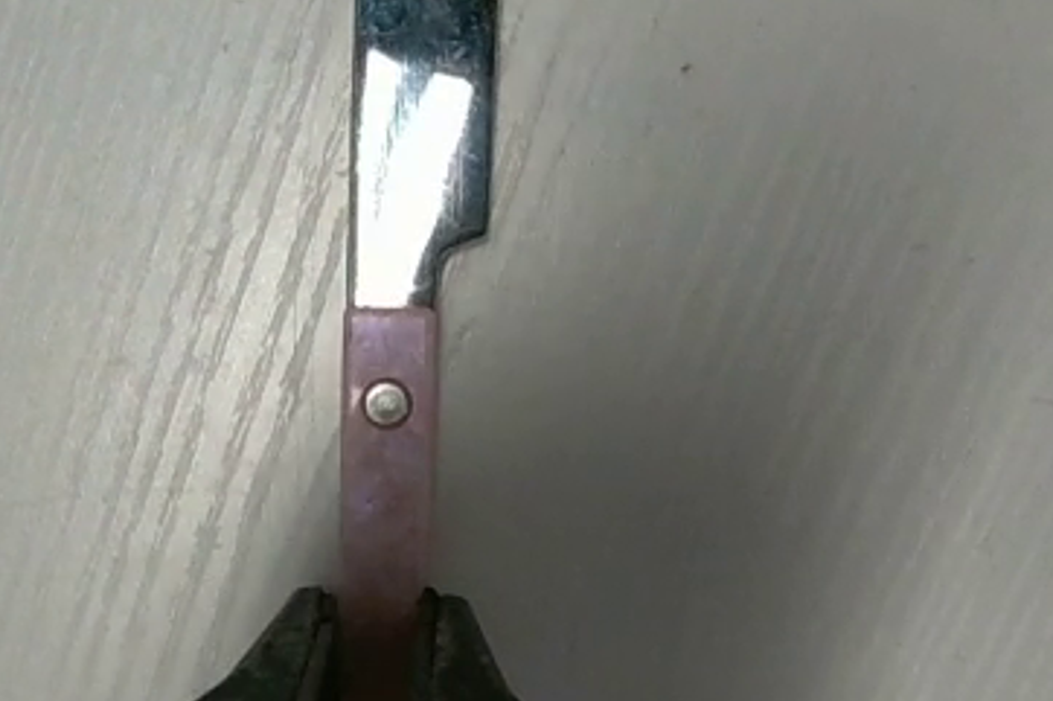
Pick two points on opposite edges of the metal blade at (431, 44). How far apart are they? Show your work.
Actual span: about 1.6 cm
Endpoints: (356, 42), (492, 47)
Span in pixels = sqrt((492 - 356)^2 + (47 - 42)^2) = 136 px
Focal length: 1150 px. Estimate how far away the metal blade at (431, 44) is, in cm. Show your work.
Depth = focal length * actual span / span in pixels = 1150 * 1.6 / 136 = 13.5 cm
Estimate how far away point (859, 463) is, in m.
0.145
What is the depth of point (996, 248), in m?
0.141
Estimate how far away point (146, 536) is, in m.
0.148
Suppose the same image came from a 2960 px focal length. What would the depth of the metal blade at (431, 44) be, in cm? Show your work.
Depth = focal length * actual span / span in pixels = 2960 * 1.6 / 136 = 34.8 cm
